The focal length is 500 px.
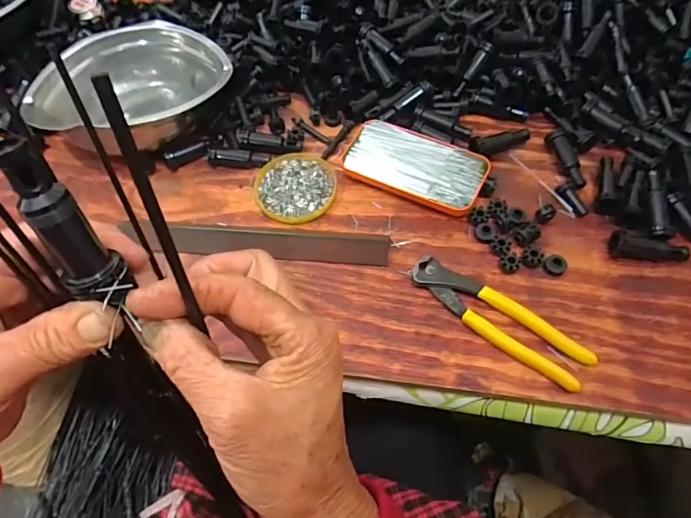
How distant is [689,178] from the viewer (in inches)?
19.08

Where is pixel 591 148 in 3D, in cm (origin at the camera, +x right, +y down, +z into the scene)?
(26.8, -12.0, 54.1)

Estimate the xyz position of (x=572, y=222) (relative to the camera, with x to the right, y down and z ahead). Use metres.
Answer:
(0.226, -0.037, 0.493)

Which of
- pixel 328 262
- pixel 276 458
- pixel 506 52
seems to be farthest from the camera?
pixel 506 52

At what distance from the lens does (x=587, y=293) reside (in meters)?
0.45

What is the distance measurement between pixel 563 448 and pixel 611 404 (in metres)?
0.74

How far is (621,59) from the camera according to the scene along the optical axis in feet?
1.87

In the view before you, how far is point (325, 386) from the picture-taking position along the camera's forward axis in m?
0.22

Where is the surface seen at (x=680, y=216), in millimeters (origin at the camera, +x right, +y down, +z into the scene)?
(315, -40, 467)

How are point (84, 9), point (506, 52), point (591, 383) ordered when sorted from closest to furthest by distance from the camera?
point (591, 383) < point (506, 52) < point (84, 9)

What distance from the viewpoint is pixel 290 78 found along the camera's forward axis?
59.2 cm

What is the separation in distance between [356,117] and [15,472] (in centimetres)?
104.8

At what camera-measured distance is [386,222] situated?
1.643ft

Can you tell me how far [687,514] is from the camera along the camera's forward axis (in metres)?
0.89

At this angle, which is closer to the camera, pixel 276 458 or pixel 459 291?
pixel 276 458

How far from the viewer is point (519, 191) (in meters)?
0.51

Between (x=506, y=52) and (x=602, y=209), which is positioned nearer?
(x=602, y=209)

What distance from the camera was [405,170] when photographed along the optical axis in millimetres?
511

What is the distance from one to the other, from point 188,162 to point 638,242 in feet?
1.52

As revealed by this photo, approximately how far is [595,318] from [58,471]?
104.9 cm

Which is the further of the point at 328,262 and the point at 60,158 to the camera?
the point at 60,158

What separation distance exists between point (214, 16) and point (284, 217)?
32.5 centimetres

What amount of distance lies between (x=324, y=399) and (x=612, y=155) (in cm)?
46.0
